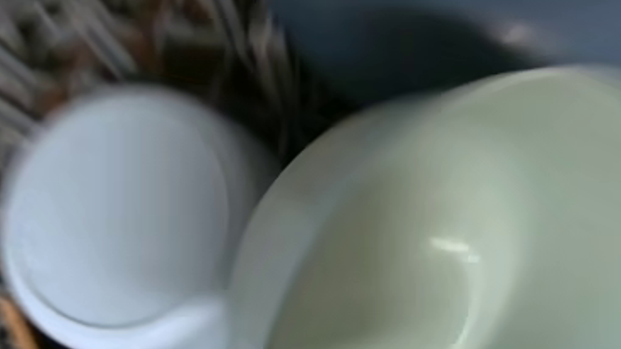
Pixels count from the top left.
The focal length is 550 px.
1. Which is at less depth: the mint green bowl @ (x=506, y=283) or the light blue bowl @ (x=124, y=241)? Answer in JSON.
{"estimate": "mint green bowl"}
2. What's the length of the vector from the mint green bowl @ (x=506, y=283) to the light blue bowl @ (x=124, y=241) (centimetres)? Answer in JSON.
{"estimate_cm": 12.1}
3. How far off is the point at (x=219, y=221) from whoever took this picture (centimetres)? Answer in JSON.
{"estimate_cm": 18.3}
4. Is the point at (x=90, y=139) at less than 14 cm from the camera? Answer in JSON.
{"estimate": false}
